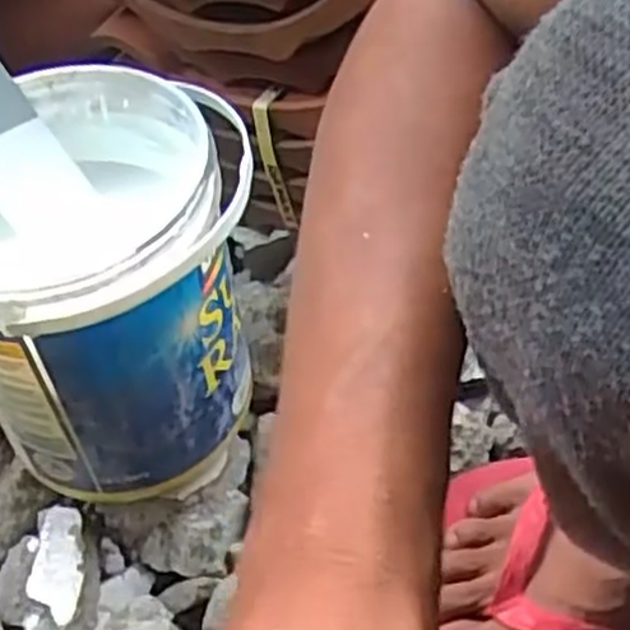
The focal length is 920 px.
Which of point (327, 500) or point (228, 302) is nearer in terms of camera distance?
point (327, 500)

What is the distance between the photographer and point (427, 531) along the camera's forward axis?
22.6cm

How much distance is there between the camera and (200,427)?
1.806ft

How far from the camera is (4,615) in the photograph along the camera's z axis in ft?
1.926

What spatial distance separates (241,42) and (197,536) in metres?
0.314

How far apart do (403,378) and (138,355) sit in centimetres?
26.5

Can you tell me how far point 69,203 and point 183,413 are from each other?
0.151 meters

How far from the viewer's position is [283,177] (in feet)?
2.131

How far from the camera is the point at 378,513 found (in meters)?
0.224

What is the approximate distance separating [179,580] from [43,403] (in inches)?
6.89

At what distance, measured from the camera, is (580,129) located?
0.596 ft

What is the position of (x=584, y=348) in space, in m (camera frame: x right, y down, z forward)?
(0.054, 0.007, 0.191)

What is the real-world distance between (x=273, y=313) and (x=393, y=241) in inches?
14.65

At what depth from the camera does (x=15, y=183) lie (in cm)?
53.8

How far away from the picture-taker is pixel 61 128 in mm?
549

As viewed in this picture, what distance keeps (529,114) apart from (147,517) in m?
0.471

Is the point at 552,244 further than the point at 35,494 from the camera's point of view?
No

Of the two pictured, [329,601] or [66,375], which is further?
[66,375]

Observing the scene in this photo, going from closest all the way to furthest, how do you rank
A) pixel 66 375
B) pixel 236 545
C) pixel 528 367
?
pixel 528 367 → pixel 66 375 → pixel 236 545

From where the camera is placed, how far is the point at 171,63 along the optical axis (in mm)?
657

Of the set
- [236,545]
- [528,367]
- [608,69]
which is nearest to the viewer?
[608,69]

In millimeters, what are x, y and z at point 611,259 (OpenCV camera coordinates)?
(56, -11, 179)

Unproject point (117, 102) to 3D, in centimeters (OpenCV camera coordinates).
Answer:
(-11.8, -12.7, 54.2)
